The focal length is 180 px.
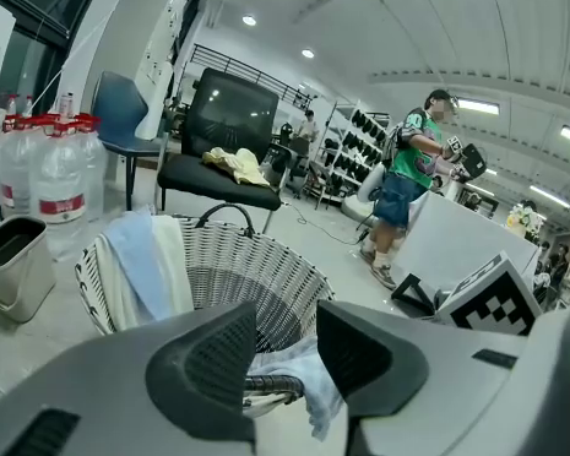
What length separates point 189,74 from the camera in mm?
5038

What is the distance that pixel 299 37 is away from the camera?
2.370 meters

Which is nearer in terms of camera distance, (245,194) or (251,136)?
(245,194)

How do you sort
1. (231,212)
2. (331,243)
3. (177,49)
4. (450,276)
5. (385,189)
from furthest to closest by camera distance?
(177,49) → (331,243) → (231,212) → (385,189) → (450,276)

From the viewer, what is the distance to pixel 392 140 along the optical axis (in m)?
1.301

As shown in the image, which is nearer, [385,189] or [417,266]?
[417,266]

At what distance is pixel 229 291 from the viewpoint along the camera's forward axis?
507 mm

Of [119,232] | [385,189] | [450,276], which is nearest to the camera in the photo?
[119,232]

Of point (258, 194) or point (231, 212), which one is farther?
point (231, 212)

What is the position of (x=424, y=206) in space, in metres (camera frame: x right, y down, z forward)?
(0.806, -0.109, 0.920)

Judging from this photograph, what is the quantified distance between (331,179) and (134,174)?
288.4 cm

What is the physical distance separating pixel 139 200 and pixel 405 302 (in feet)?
6.855

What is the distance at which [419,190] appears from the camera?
123.2 cm

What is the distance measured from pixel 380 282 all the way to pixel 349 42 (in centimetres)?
356.4

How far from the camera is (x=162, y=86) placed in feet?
5.416

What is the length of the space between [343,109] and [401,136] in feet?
7.928

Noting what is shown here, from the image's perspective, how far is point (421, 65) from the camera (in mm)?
1899

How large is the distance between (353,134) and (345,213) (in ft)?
4.684

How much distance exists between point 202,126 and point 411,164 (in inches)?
56.36

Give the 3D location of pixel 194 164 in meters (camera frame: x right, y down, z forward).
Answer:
(-0.413, -0.281, 0.763)

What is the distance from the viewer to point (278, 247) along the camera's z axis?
0.462m

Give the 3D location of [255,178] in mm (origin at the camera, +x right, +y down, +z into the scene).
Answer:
(-131, -220, 800)

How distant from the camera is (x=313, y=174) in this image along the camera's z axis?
2.821 metres
